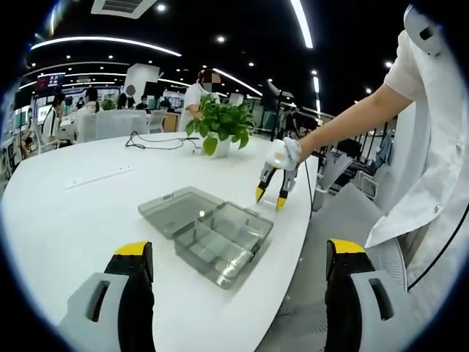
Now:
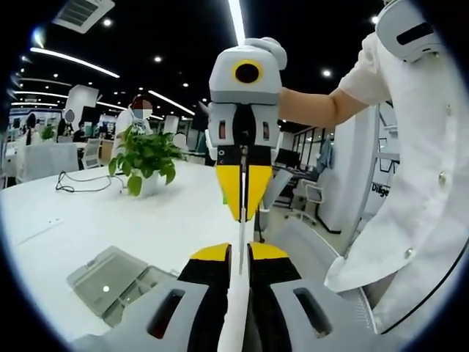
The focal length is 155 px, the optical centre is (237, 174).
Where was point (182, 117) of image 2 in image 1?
[247, 96]
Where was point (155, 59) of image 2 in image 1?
[218, 38]
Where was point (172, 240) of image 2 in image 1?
[243, 191]
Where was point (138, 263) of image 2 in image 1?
[214, 200]
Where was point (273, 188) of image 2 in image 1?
[331, 173]
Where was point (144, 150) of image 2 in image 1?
[222, 116]
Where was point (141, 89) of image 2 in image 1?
[204, 66]
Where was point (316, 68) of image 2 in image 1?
[379, 60]
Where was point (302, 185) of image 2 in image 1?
[359, 177]
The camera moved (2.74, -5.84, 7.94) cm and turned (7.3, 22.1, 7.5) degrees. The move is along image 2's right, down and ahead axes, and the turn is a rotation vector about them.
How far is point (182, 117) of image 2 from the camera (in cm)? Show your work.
Match in image 1: (247, 96)
Lens distortion: too large to triangulate
Estimated depth ≈ 496.9 cm
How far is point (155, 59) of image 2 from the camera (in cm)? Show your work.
Match in image 1: (218, 38)
Lens distortion: too large to triangulate
Estimated depth ≈ 260.6 cm
